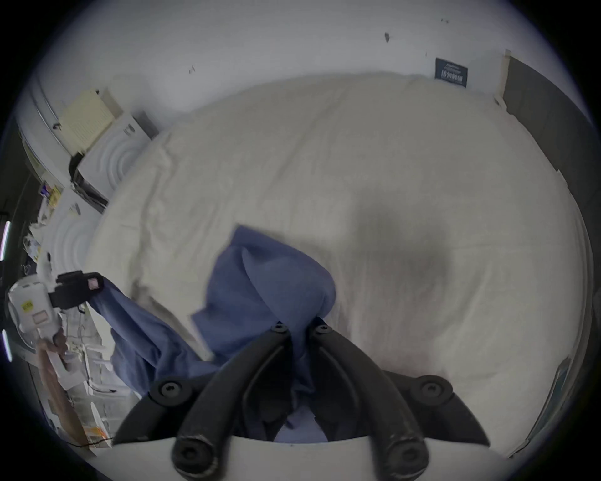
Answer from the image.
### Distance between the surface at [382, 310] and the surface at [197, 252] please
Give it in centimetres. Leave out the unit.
25.3

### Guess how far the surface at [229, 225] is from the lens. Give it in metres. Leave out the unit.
0.241

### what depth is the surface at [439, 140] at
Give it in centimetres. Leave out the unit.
21.8

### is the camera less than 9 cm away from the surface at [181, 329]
Nope.

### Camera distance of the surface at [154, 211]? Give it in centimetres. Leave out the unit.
32.3

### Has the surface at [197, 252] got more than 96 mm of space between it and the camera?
Yep.

